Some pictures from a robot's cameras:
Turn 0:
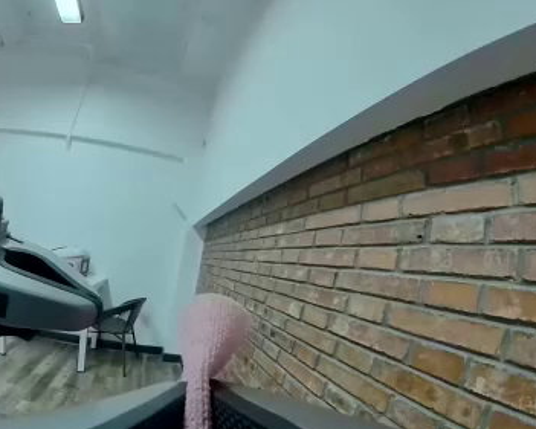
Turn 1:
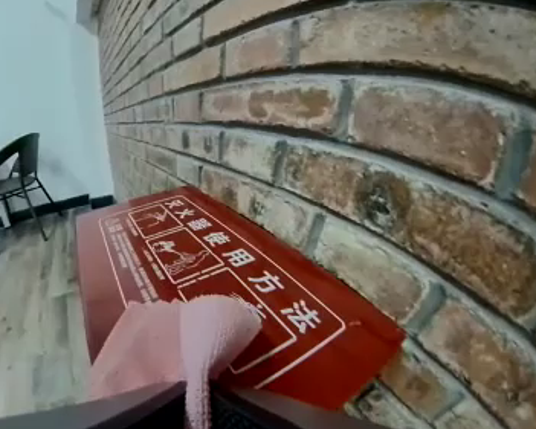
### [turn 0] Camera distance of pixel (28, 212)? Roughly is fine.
1.5 meters

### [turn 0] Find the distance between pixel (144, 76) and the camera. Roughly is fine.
2.4 meters

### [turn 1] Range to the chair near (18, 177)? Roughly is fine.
1.0 meters

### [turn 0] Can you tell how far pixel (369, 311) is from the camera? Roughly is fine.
0.5 meters

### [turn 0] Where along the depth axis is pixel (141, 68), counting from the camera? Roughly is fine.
2.4 meters

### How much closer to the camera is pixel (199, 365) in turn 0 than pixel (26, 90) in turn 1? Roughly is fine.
1.0 meters

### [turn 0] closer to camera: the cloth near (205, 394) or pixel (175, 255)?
the cloth near (205, 394)

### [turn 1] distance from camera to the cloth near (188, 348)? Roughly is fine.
0.1 meters

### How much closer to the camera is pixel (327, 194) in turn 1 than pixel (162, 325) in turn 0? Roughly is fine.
1.8 meters

